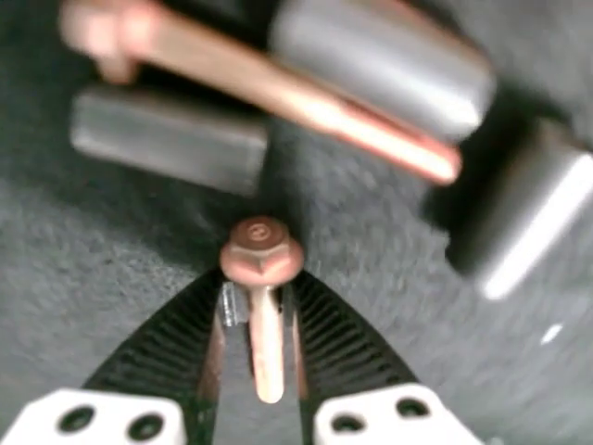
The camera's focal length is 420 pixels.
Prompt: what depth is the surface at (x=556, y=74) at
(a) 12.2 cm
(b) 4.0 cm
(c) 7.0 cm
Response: c

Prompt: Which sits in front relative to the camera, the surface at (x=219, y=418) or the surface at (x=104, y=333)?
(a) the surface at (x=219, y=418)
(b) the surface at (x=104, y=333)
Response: b

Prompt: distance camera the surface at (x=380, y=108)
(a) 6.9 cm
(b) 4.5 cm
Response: a

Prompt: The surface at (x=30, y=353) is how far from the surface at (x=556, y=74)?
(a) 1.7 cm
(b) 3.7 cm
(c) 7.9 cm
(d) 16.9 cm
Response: d

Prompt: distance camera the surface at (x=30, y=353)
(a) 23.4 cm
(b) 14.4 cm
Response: b

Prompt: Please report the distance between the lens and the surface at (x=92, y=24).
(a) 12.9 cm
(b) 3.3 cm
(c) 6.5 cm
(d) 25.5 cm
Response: c

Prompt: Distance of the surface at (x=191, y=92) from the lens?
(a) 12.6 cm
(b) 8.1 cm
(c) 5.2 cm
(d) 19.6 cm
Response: b

